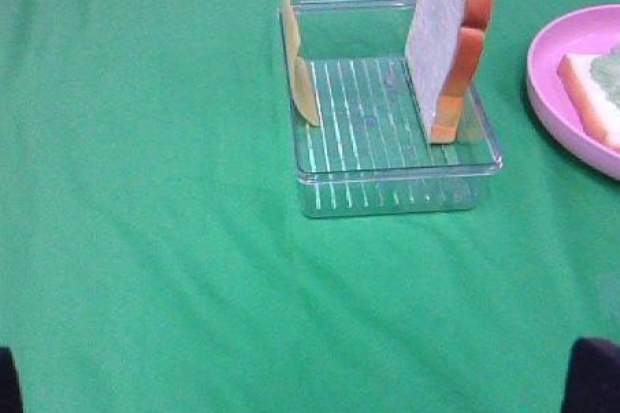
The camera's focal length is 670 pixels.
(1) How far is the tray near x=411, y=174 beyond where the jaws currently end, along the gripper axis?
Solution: ~315 millimeters.
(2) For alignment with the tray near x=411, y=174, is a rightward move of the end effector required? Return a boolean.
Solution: True
